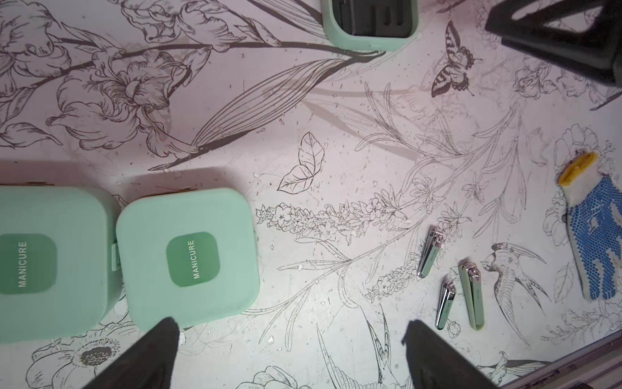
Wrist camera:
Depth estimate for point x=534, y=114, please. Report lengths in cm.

36.0

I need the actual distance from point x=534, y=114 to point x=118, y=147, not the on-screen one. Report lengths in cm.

51.0

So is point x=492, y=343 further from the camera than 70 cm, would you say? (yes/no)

no

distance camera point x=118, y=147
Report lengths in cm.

19.7

